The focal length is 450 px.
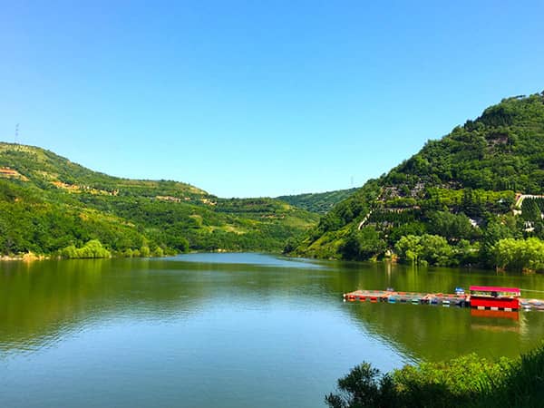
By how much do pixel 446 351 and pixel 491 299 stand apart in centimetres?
2899

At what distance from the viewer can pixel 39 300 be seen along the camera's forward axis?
63094 mm

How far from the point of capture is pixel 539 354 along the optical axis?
12.5 metres

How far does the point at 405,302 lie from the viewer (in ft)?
232

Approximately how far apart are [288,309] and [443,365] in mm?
41802

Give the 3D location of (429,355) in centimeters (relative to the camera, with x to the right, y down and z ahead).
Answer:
(1361, 1314, 3866)

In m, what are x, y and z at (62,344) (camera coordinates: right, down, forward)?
(-19.80, 13.22, 42.16)

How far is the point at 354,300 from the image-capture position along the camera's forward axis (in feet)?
239

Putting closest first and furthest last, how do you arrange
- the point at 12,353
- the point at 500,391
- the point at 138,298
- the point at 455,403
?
the point at 500,391, the point at 455,403, the point at 12,353, the point at 138,298

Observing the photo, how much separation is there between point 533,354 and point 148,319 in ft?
158

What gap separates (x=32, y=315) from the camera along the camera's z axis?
5278 cm

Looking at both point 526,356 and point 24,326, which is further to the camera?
point 24,326

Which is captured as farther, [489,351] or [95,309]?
[95,309]

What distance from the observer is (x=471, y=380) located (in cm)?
2075

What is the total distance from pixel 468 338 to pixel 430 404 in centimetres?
2994

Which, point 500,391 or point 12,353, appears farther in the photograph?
point 12,353

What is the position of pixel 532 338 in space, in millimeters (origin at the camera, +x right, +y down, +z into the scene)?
(26618, 13749, 45625)

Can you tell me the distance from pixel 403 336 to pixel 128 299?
41.6 meters

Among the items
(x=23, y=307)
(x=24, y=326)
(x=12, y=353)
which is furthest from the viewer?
(x=23, y=307)

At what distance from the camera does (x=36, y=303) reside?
60.9 m

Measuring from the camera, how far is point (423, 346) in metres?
42.1

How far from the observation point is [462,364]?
2358cm

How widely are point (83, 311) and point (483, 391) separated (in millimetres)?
54413
